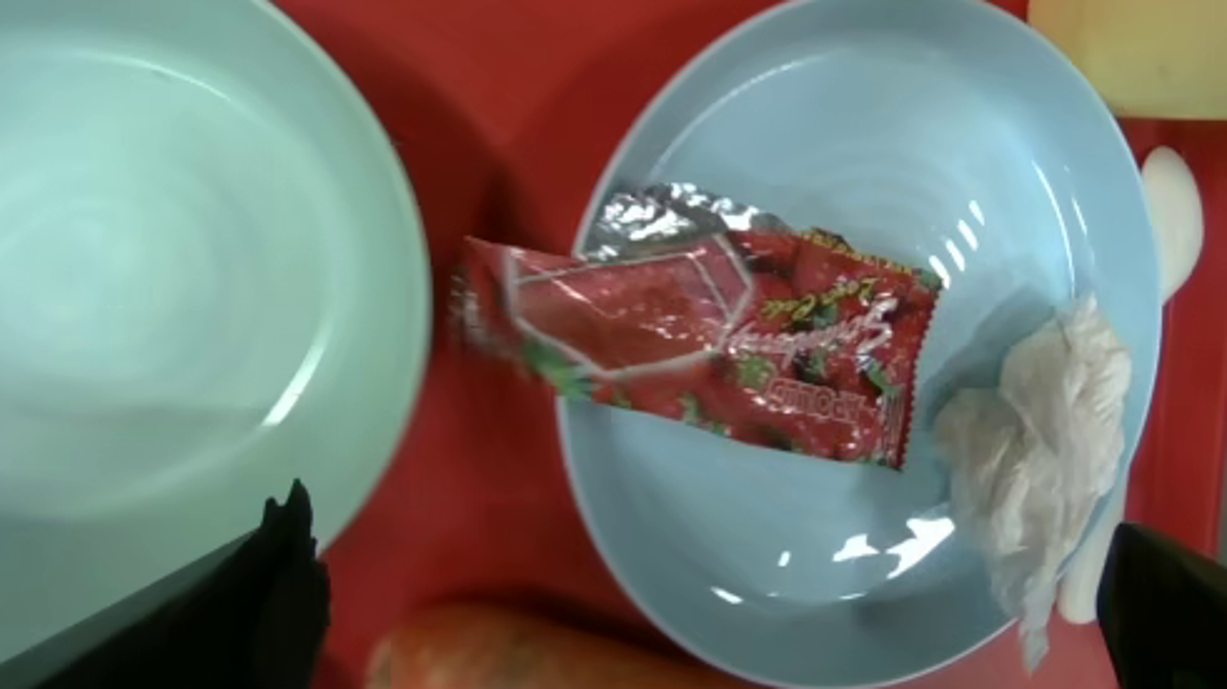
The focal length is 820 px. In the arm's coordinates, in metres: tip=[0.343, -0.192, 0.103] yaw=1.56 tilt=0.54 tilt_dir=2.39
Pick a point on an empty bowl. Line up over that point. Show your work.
Empty bowl: pixel (113, 254)
Where the gripper would land: (535, 386)
Offset right in the picture ≈ -0.085 m
Offset up in the picture ≈ 0.032 m
Picture right, in the arm's axes = (cos(yaw), sin(yaw)) = (cos(1.56), sin(1.56)) = (0.011, 1.000)
Picture up, in the arm's axes = (-sin(yaw), cos(yaw)) = (-1.000, 0.011)
Move = offset right × picture right + offset up × picture up = -0.085 × (0.011, 1.000) + 0.032 × (-1.000, 0.011) = (-0.033, -0.085) m
Target = tip + move = (0.343, -0.192) + (-0.033, -0.085) = (0.310, -0.277) m
Length of the move = √((-0.033)² + (-0.085)²) = 0.091 m
Lined up before the move (within 0.02 m)? 0.091 ≥ 0.02, so no
